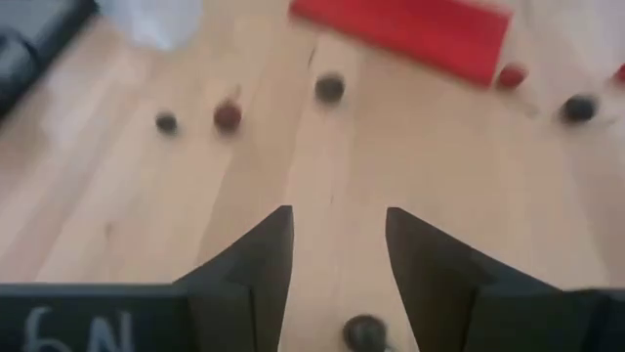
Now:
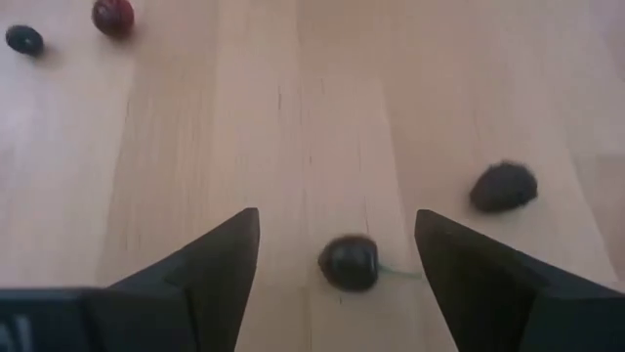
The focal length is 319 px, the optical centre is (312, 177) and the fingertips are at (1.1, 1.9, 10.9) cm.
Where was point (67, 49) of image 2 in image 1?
[190, 133]
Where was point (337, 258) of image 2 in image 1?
[356, 332]
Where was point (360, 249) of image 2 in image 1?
[375, 329]
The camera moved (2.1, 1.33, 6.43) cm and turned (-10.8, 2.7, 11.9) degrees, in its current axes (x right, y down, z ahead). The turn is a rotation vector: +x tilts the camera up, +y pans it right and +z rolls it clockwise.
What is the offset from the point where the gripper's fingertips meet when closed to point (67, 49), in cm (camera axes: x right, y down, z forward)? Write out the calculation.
Match in image 1: (190, 133)
Lens distortion: small
Without the rotation = (190, 133) rotated by (10.8, -2.7, -11.9) degrees = (154, 98)
Parallax in x = 154 - 67 = 87 px
Pixels from centre = 154 - 312 = -158 px
Depth = (focal length * move right - pixels from centre * move ahead) / parallax = (319 * 2.1 - (-158) * 6.43) / 87 = (669.9 - (-1015.94)) / 87 = 1685.84 / 87 = 19.4 cm
Right of the camera ≈ -15.1 cm
Down from the camera ≈ -7.9 cm
Offset = (right, down, depth) - fingertips = (-15.1, -7.9, 19.4) - (1.1, 1.9, 10.9) = (-16.2, -9.8, 8.5) cm
Between the fingers? no
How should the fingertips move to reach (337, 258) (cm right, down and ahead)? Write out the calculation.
Match in image 1: (356, 332)
Lens distortion: small
Without the rotation = (356, 332) rotated by (10.8, -2.7, -11.9) degrees = (361, 253)
Parallax in x = 361 - 337 = 24 px
Pixels from centre = 361 - 312 = 49 px
Depth = (focal length * move right - pixels from centre * move ahead) / parallax = (319 * 2.1 - 49 * 6.43) / 24 = (669.9 - 315.07) / 24 = 354.83 / 24 = 14.8 cm
Right of the camera = (x - centre x) * depth / focal length = (337 - 312) * 14.8 / 319 = 1.2 cm
Down from the camera = (y - centre y) * depth / focal length = (258 - 177) * 14.8 / 319 = 3.8 cm
Offset = (right, down, depth) - fingertips = (1.2, 3.8, 14.8) - (1.1, 1.9, 10.9) = (0.1, 1.9, 3.9) cm
Between the fingers? no
